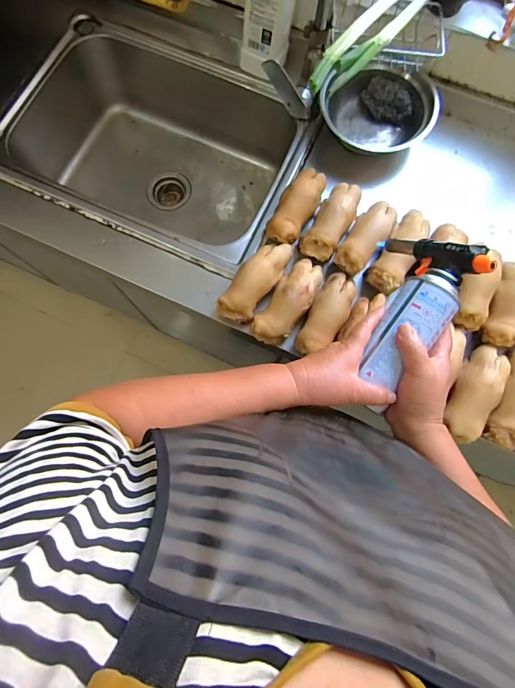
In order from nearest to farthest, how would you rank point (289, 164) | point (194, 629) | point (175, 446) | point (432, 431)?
point (194, 629), point (175, 446), point (432, 431), point (289, 164)

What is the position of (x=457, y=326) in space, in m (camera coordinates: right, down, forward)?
(0.321, -0.033, 0.634)

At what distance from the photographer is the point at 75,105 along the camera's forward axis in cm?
80.7

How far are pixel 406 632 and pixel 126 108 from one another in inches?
43.63

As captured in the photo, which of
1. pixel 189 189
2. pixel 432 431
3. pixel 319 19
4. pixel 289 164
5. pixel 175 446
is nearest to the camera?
pixel 175 446

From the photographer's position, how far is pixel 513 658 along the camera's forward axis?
0.700ft

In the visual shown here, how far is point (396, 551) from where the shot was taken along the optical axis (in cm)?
25.2

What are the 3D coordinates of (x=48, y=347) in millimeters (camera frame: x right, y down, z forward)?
(-774, 9, 1348)

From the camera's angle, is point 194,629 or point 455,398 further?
point 455,398

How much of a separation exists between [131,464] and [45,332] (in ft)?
4.196

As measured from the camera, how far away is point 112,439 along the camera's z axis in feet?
1.030

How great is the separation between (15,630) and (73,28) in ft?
3.316

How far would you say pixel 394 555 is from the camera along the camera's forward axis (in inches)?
9.78

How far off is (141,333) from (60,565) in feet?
3.893

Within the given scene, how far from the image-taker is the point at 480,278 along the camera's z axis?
613 millimetres

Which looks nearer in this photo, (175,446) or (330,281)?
(175,446)

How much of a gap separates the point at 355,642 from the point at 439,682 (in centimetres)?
4.0

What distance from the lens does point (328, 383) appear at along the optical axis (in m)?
0.399

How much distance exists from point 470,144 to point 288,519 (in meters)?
0.810

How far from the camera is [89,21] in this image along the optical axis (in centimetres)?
74.8

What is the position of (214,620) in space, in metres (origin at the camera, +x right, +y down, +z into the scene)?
(-0.020, 0.122, 0.174)

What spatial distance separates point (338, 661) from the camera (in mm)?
174

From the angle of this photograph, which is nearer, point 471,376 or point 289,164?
point 471,376
